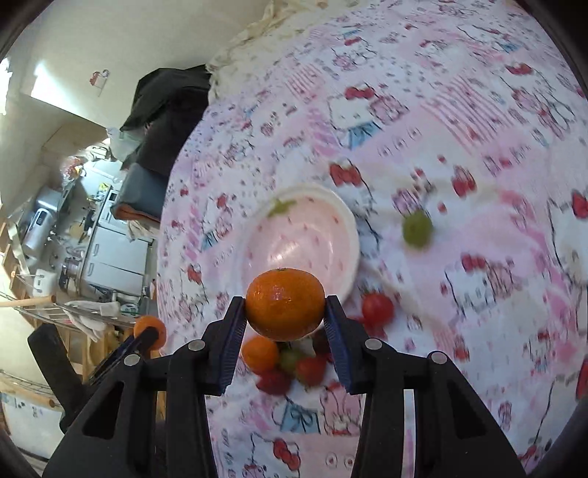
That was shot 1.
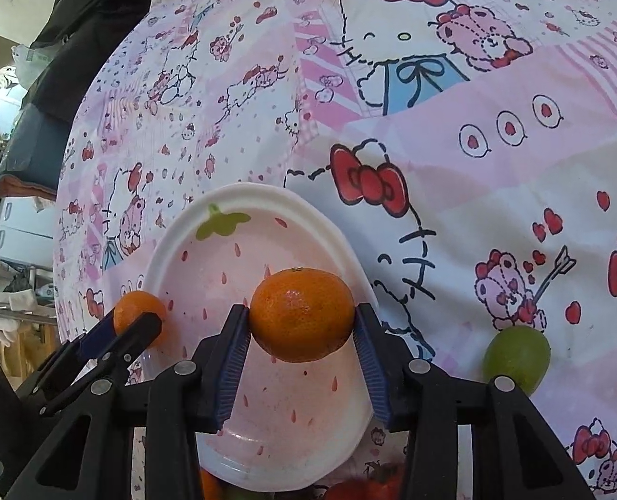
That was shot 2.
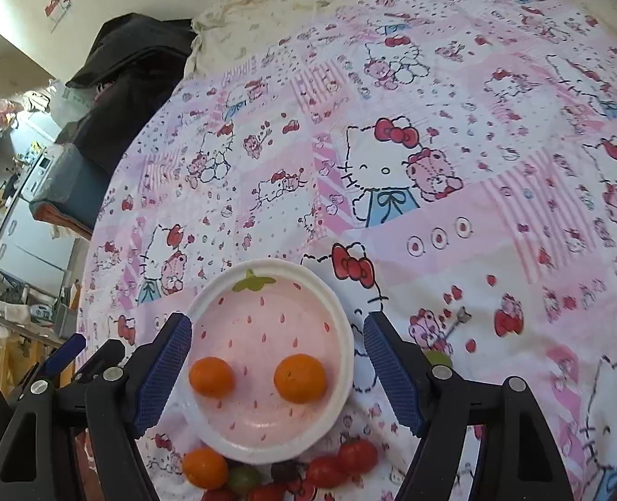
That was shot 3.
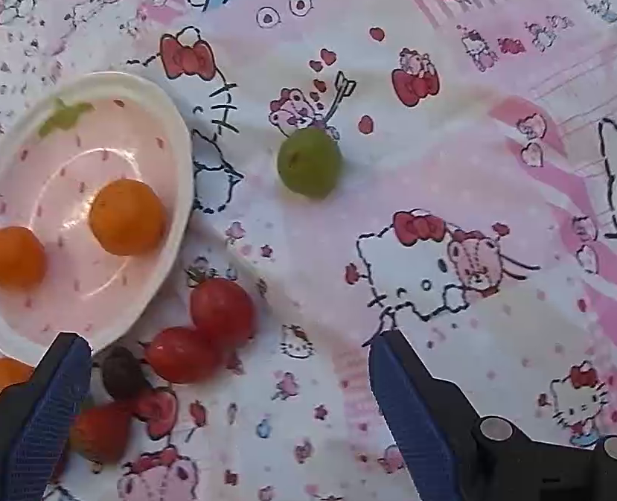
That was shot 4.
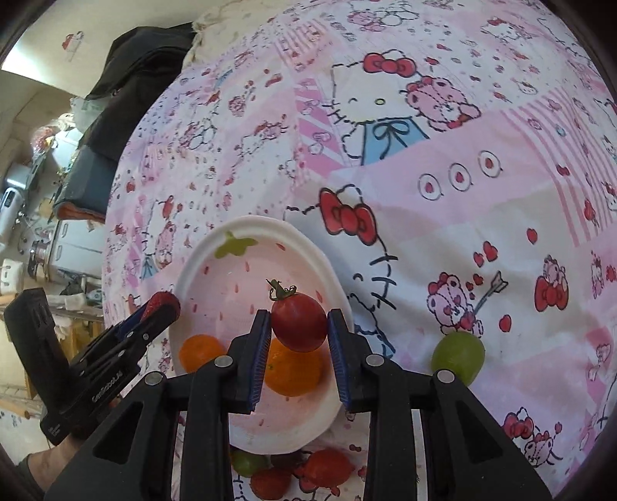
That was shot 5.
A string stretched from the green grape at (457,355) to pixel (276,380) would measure 108 mm.
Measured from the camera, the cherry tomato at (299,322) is 115 mm away.
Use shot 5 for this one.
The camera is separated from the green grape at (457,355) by 90 mm.
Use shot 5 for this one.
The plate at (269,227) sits 179 mm from the camera.
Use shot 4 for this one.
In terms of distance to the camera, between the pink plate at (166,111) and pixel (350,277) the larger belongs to the pink plate at (166,111).
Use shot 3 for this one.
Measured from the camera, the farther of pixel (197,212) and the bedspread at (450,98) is pixel (197,212).
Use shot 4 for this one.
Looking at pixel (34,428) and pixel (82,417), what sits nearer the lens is pixel (34,428).
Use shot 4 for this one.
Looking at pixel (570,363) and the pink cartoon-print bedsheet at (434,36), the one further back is the pink cartoon-print bedsheet at (434,36).
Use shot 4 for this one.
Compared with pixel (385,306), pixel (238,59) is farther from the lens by 61 mm.
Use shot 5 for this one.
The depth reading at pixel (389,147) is 141 mm.
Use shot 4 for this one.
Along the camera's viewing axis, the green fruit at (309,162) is 214 mm out.
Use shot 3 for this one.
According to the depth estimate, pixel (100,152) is 507 mm from the camera.
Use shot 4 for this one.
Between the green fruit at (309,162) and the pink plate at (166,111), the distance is 99 mm.
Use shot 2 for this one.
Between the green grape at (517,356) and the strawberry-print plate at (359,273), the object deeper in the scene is the strawberry-print plate.
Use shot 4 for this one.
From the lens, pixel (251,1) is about 259 mm away.
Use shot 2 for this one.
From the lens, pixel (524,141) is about 101 mm away.
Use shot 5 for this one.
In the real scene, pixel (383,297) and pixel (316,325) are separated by 46 mm, point to point.
